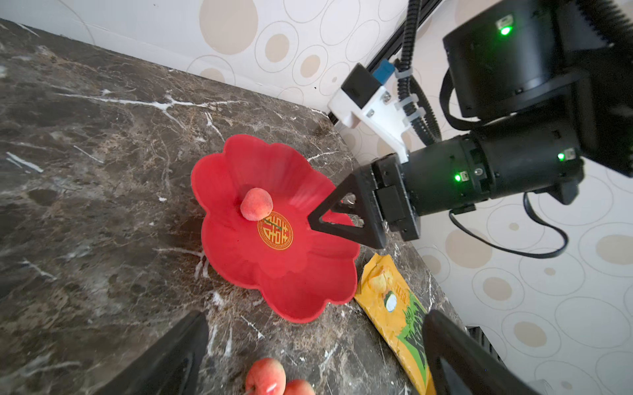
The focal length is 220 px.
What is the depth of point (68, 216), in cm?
19.3
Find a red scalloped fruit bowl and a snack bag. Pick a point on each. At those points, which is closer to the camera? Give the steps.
Red scalloped fruit bowl: pixel (271, 255), depth: about 30.1 cm
Snack bag: pixel (385, 298), depth: about 37.4 cm
Comparison: 30.1 < 37.4
Closer: red scalloped fruit bowl
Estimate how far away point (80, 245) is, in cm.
18.8
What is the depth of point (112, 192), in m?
0.224
